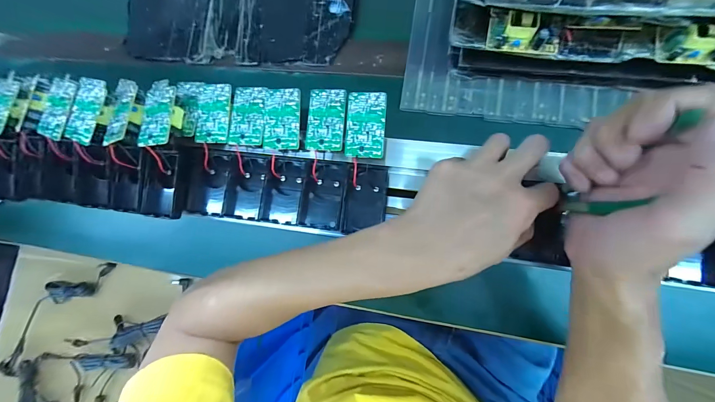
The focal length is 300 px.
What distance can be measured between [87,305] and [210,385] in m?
0.357

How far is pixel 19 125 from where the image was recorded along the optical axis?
1.117 ft

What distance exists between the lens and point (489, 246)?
8.51 inches

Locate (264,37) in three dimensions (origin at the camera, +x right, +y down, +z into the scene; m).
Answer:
(-0.129, -0.226, 0.417)

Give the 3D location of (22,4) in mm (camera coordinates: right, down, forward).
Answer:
(-930, -546, 836)

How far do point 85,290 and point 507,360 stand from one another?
62.1cm

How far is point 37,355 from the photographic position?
17.56 inches

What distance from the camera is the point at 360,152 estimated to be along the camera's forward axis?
0.960 ft

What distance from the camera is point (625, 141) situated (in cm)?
18.6

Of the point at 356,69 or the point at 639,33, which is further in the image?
the point at 356,69

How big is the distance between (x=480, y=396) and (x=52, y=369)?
623 mm

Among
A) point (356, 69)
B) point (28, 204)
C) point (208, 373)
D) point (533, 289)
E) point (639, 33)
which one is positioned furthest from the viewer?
point (28, 204)

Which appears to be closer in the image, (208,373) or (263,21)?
(208,373)

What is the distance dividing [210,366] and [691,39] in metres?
0.482

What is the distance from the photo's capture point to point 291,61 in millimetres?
409

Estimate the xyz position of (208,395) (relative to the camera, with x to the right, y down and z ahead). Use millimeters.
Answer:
(-114, 150, 232)

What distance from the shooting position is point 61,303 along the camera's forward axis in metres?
0.453

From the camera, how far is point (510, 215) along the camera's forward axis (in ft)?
0.694

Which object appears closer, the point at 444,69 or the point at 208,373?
the point at 208,373

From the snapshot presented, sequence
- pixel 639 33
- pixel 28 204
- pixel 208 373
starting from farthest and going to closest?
pixel 28 204 → pixel 639 33 → pixel 208 373

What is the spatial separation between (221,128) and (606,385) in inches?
16.04

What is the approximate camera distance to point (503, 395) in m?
0.437

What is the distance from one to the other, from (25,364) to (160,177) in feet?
1.255
